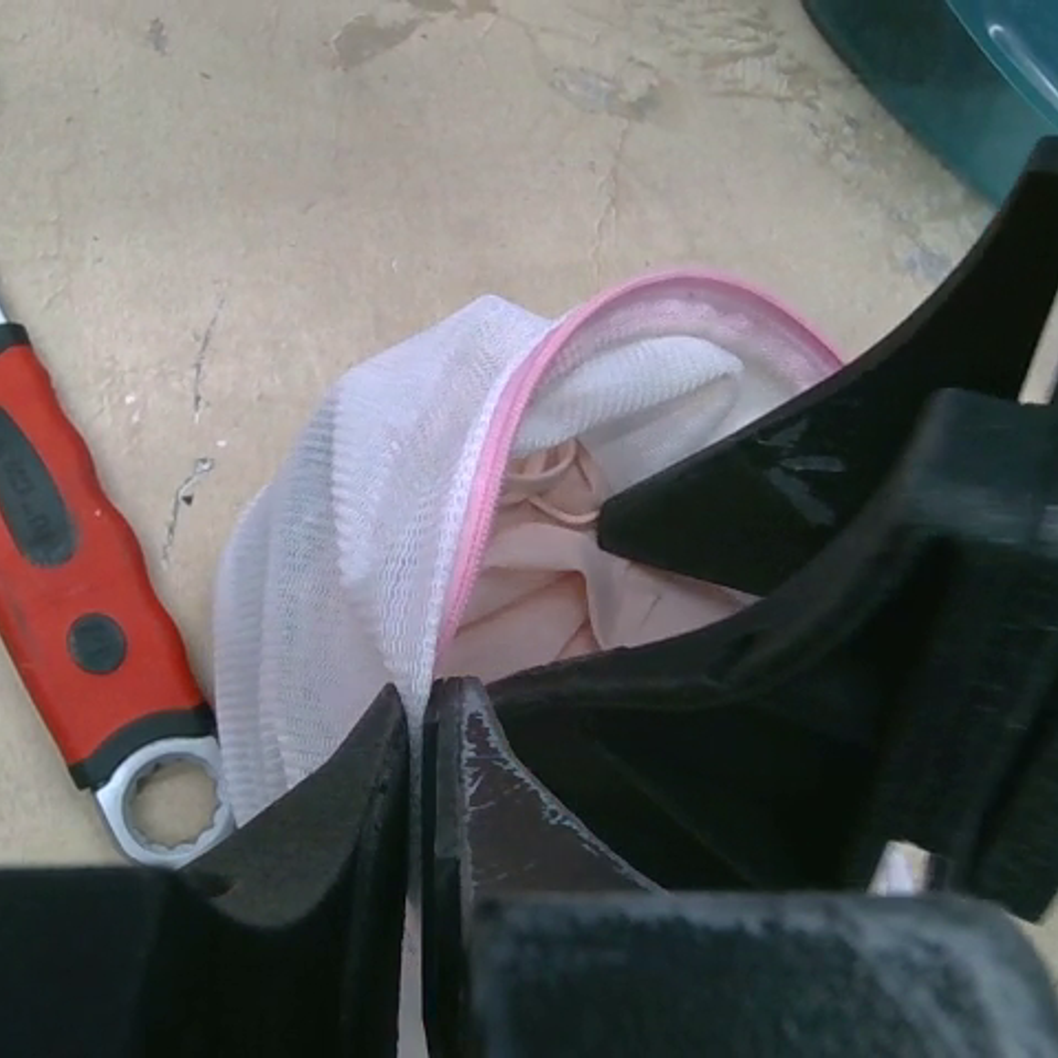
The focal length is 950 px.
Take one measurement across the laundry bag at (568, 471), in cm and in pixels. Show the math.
True span ~ 15.5 cm
Edges: (215, 622), (835, 358)
Span in the image = sqrt((835 - 215)**2 + (622 - 358)**2) = 674 px
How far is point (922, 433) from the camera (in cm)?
9.5
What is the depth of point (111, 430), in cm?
24.0
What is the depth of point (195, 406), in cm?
25.0
